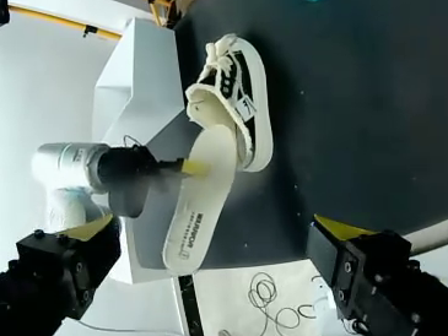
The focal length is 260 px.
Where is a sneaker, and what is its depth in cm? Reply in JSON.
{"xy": [228, 96], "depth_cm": 38.9}
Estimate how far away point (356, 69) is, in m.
0.317
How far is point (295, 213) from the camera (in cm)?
36.3
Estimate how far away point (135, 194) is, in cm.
39.3
